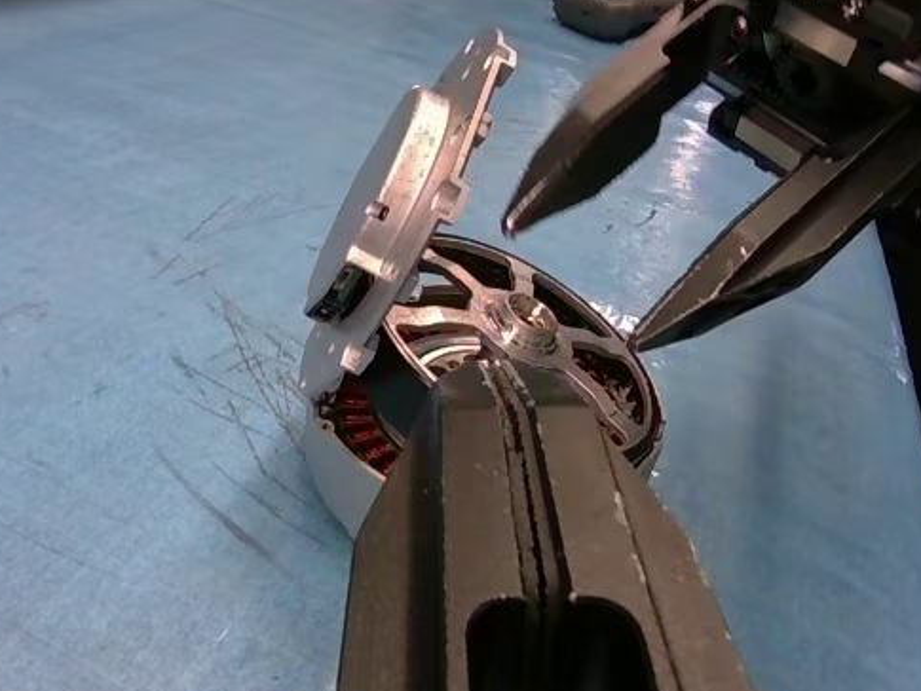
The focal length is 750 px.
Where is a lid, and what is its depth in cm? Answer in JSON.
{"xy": [409, 186], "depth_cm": 12.5}
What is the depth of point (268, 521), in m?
0.19
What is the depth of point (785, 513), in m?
0.22
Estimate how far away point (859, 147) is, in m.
0.15
